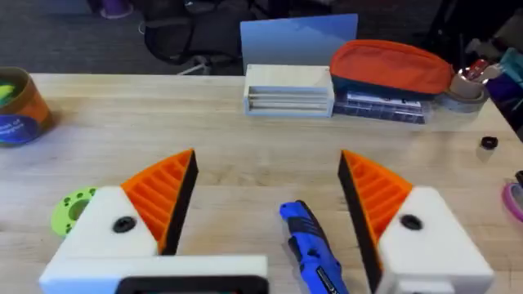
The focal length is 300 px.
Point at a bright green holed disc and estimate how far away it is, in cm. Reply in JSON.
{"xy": [73, 210], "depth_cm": 47.5}
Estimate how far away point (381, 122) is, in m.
0.62
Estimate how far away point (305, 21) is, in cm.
150.7
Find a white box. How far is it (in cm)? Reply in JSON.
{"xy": [288, 90], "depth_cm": 61.9}
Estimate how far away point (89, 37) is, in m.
2.57
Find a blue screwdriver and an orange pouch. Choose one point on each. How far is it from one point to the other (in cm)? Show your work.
Blue screwdriver: pixel (310, 253), depth ≈ 41.3 cm
Orange pouch: pixel (391, 66), depth ≈ 58.8 cm
Gap across the image ≈ 35.5 cm
Depth gap = 58.8 − 41.3 = 17.5 cm
Distance = √(gap across the image² + depth gap²) = √(35.5² + 17.5²) = 39.6 cm
